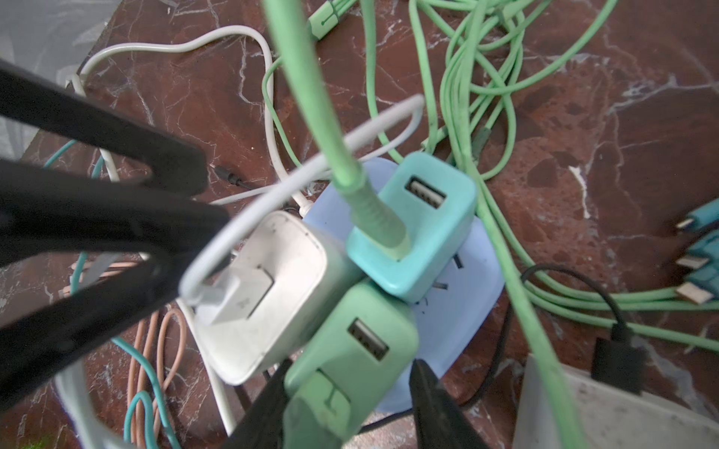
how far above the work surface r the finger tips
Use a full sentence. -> To bring its tips level with the work surface, the hand must descend 2.2 in.
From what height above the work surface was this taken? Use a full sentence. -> The lens's height over the work surface is 6.1 in.
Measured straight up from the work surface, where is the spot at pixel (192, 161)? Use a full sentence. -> The spot at pixel (192, 161) is 3.9 in above the work surface.
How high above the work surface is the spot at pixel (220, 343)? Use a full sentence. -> Relative to the work surface, the height of the spot at pixel (220, 343) is 3.6 in.
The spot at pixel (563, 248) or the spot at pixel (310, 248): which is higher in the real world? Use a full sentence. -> Of the spot at pixel (563, 248) and the spot at pixel (310, 248), the spot at pixel (310, 248) is higher.
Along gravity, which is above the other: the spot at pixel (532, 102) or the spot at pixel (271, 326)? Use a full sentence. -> The one that's higher is the spot at pixel (271, 326).
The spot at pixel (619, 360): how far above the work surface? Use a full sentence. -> Relative to the work surface, the height of the spot at pixel (619, 360) is 0.7 in.
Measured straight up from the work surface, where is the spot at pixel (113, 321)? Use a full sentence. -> The spot at pixel (113, 321) is 4.7 in above the work surface.
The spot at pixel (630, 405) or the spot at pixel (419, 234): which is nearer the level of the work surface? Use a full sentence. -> Of the spot at pixel (630, 405) and the spot at pixel (419, 234), the spot at pixel (630, 405) is lower.
